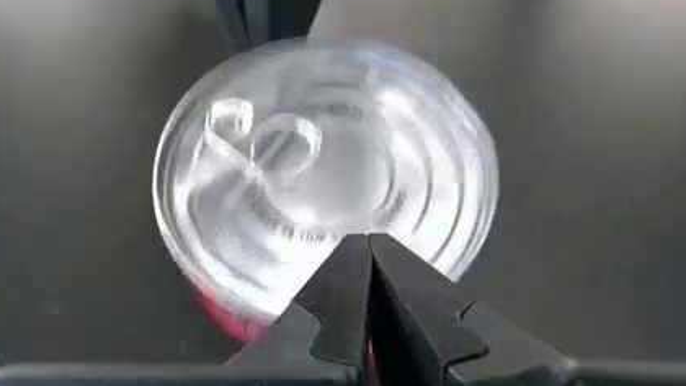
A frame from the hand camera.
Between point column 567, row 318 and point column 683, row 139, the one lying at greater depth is point column 683, row 139.
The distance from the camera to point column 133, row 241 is 0.16 metres.
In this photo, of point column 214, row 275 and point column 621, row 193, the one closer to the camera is point column 214, row 275.
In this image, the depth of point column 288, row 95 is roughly 0.14 metres.
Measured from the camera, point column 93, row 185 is 0.17 metres away.
